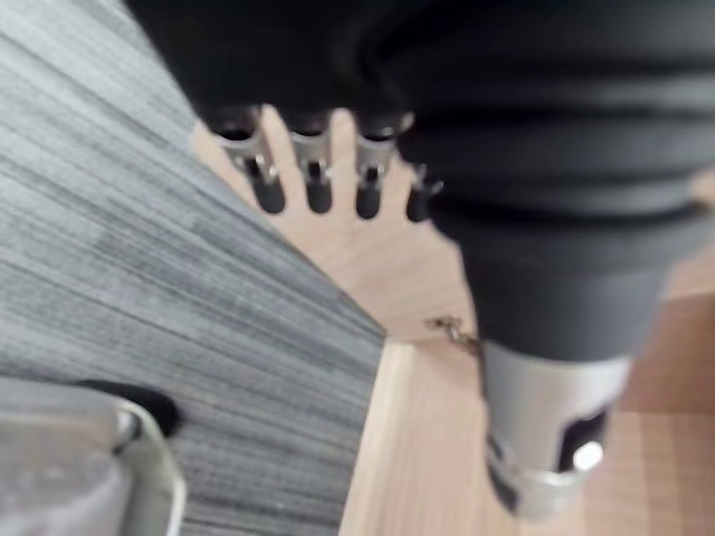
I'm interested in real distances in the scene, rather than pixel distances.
The distance from pixel <156, 69> to pixel <285, 26> is 548 mm.
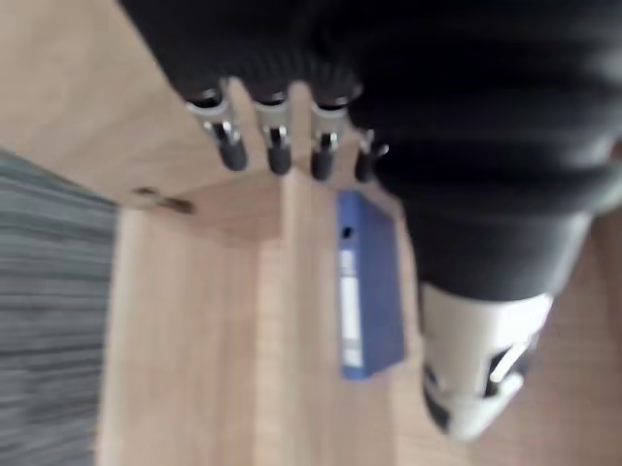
The distance from pixel <16, 138> to pixel <454, 357> is 578 mm.
